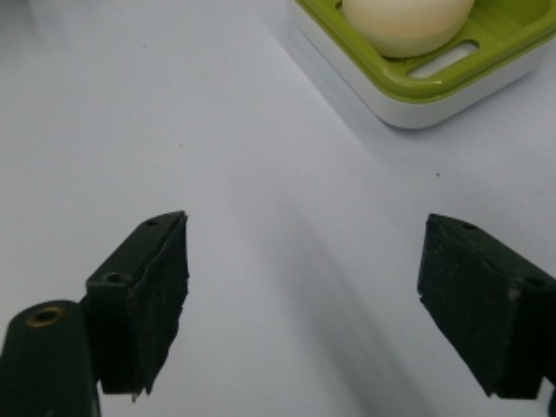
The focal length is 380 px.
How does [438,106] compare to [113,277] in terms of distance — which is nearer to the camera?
[113,277]

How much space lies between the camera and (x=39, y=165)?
234 millimetres

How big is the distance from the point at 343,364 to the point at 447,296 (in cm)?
8.0

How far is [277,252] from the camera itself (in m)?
0.18

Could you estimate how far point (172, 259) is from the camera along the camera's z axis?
0.08 m

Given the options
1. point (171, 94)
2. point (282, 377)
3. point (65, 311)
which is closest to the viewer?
point (65, 311)

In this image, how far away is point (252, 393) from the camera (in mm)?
156

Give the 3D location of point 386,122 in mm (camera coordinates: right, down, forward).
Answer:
(56, -45, 197)

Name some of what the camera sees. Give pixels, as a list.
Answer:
- dish (436, 73)

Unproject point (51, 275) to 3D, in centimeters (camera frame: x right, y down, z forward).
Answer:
(-12.2, 3.6, 19.8)

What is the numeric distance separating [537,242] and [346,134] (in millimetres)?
98

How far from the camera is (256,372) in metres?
0.16

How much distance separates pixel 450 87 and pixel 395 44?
0.04 m

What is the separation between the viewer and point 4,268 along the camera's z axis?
0.21m

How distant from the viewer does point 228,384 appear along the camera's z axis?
159 mm

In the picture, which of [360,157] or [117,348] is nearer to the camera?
[117,348]

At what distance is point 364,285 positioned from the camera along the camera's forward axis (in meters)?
0.17

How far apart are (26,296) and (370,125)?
0.20m
